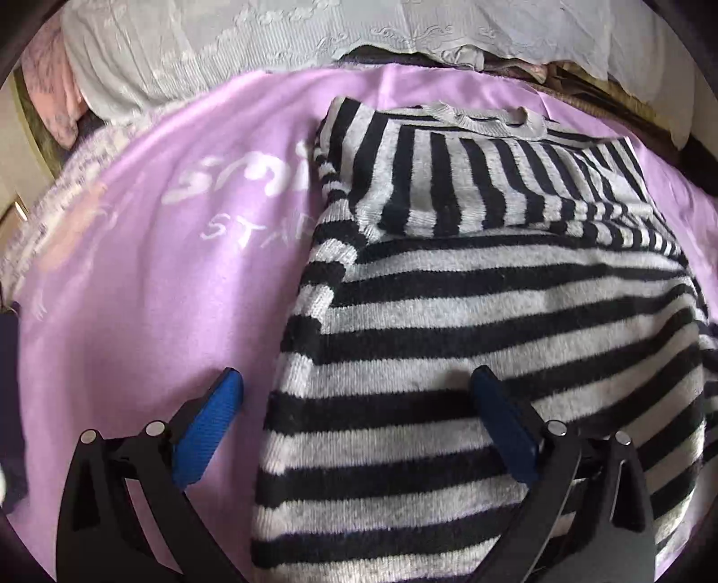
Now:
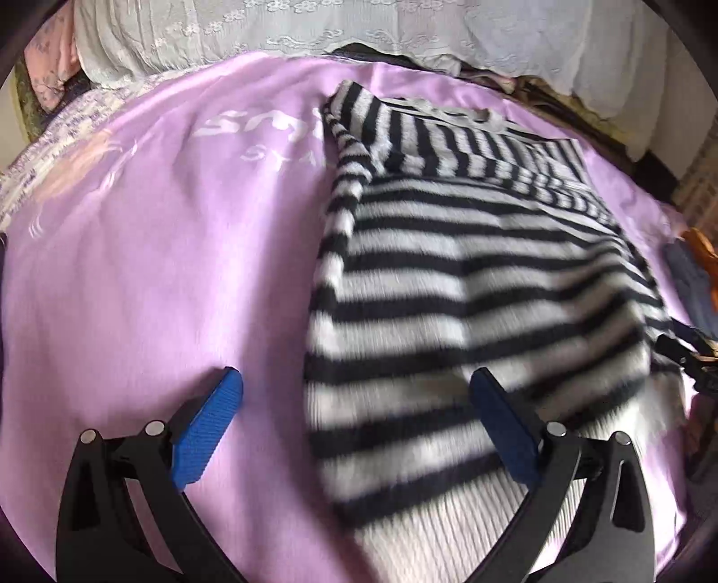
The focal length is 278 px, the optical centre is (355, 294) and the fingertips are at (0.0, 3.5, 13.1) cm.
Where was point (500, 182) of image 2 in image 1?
[547, 226]
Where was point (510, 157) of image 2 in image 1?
[559, 182]
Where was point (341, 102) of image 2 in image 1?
[330, 130]
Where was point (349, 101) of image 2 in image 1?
[341, 126]
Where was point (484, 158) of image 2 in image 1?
[526, 195]
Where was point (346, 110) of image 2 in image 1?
[336, 141]
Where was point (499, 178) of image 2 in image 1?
[546, 221]
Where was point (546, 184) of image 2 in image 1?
[605, 216]
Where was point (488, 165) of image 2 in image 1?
[531, 206]
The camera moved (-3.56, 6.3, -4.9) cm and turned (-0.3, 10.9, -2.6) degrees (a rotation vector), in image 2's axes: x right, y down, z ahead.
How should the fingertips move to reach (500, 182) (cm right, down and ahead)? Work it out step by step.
In image 1: (547, 226)
Lens distortion: too large to triangulate
Estimated depth ≈ 21.0 cm
Right of the camera ≈ 13.0 cm
Down from the camera ≈ -10.1 cm
Offset = (right, down, depth) - fingertips = (13.0, -10.1, 21.0) - (0.0, 3.5, 13.1) = (13.0, -13.6, 7.9) cm
Between the fingers? no
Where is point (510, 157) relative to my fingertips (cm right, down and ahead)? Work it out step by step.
In image 1: (559, 182)
Lens distortion: too large to triangulate
Estimated depth ≈ 23.8 cm
Right of the camera ≈ 16.6 cm
Down from the camera ≈ -14.7 cm
Offset = (right, down, depth) - fingertips = (16.6, -14.7, 23.8) - (0.0, 3.5, 13.1) = (16.6, -18.2, 10.7) cm
Between the fingers? no
